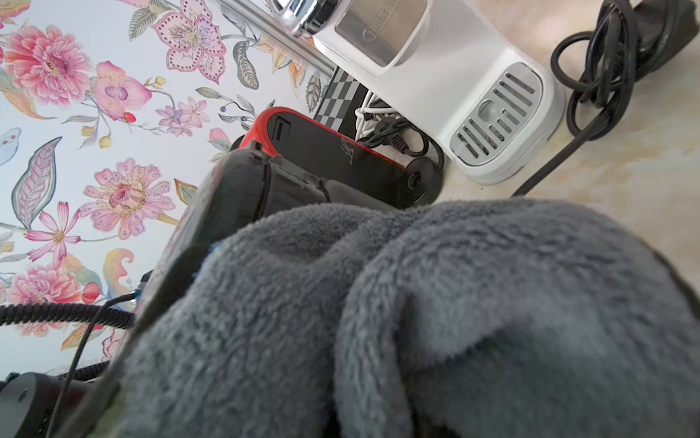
Please report the distance between the lens and the point at (x=156, y=46).
Options: 738 mm | 1545 mm | 6777 mm | 3236 mm
738 mm
What's the z-distance of the point at (x=156, y=107) from the camera?
Options: 1247 mm | 756 mm | 278 mm | 458 mm
756 mm
Give me the range from the camera to the point at (x=565, y=146).
Options: 112 mm | 74 mm | 170 mm | 258 mm
258 mm
Which one is more distant from the lens: the point at (x=496, y=173) or the point at (x=146, y=215)?
Options: the point at (x=146, y=215) | the point at (x=496, y=173)
the point at (x=146, y=215)
Give me the range from the camera to the point at (x=18, y=193).
Options: 680 mm | 322 mm
680 mm
the point at (x=9, y=146) further than 1000 mm from cam
Options: Yes | No
No
